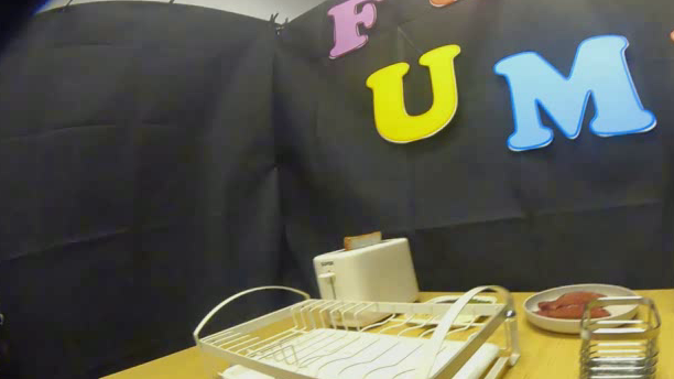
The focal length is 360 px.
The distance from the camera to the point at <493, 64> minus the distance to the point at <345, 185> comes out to -0.308 meters.
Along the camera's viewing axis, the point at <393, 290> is 0.697 meters out.
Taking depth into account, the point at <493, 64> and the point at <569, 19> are 0.245 meters apart.
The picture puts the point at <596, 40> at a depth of 0.619 meters.
